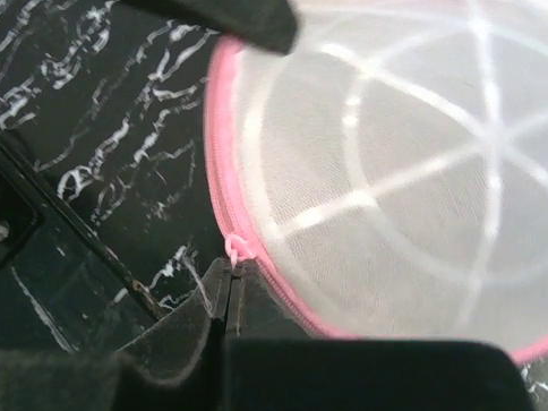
pixel x=200, y=222 depth estimate = 376 millimetres
pixel x=441, y=45 ↔ pixel x=200, y=222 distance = 252 millimetres
deeper of pixel x=268, y=86 and pixel x=120, y=170 = pixel x=120, y=170
pixel x=92, y=69 to pixel x=480, y=220 depth separation = 324 millimetres
